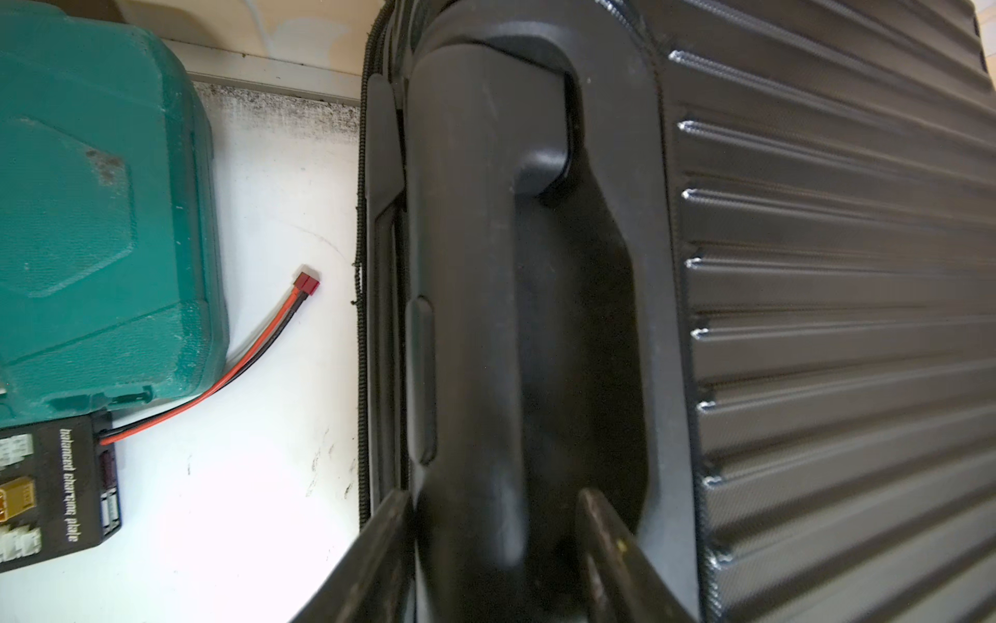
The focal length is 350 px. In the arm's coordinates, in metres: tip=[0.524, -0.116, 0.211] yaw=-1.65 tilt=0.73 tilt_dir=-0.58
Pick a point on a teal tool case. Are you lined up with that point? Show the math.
Teal tool case: pixel (112, 301)
Where the gripper would land if lowered straight down: (496, 506)
Offset right in the picture ≈ -0.149 m
Offset up in the picture ≈ 0.066 m
Picture right, in the arm's axes = (cos(yaw), sin(yaw)) = (cos(-1.65), sin(-1.65)) = (-0.079, -0.997)
Picture up, in the arm's axes = (-sin(yaw), cos(yaw)) = (0.997, -0.079)
Move = offset right × picture right + offset up × picture up = -0.149 × (-0.079, -0.997) + 0.066 × (0.997, -0.079) = (0.078, 0.143) m
New position = tip + move = (0.524, -0.116) + (0.078, 0.143) = (0.602, 0.027) m
Distance to move = √(0.078² + 0.143²) = 0.163 m
Lined up (within 0.02 m)? 0.163 ≥ 0.02, so no
